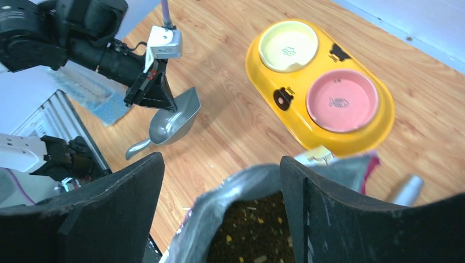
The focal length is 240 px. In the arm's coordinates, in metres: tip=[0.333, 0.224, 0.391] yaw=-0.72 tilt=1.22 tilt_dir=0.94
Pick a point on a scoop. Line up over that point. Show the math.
Scoop: pixel (170, 127)
Spot straight below the gripper: (244, 175)
Error right in the image ≈ -0.175 m
Error up in the image ≈ 0.123 m
Image right, in the arm's axes = (cos(yaw), sin(yaw)) = (cos(-0.72), sin(-0.72)) = (0.752, -0.659)
Image up, in the arm's axes = (-sin(yaw), cos(yaw)) = (0.659, 0.752)
Move = error right × image right + error up × image up = -0.175 × (0.752, -0.659) + 0.123 × (0.659, 0.752) = (-0.051, 0.208) m
New position = tip + move = (0.333, 0.224) + (-0.051, 0.208) = (0.282, 0.432) m
Distance to move = √((-0.051)² + 0.208²) = 0.214 m
Lined up already (within 0.02 m)? 0.214 ≥ 0.02, so no
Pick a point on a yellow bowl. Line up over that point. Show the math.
Yellow bowl: pixel (283, 87)
Spot straight below the gripper: (244, 175)
Error right in the image ≈ 0.040 m
Error up in the image ≈ 0.218 m
Image right, in the arm's axes = (cos(yaw), sin(yaw)) = (cos(-0.72), sin(-0.72)) = (0.752, -0.659)
Image up, in the arm's axes = (-sin(yaw), cos(yaw)) = (0.659, 0.752)
Move = error right × image right + error up × image up = 0.040 × (0.752, -0.659) + 0.218 × (0.659, 0.752) = (0.174, 0.138) m
New position = tip + move = (0.333, 0.224) + (0.174, 0.138) = (0.507, 0.362) m
Distance to move = √(0.174² + 0.138²) = 0.222 m
Lined up already (within 0.02 m)? 0.222 ≥ 0.02, so no
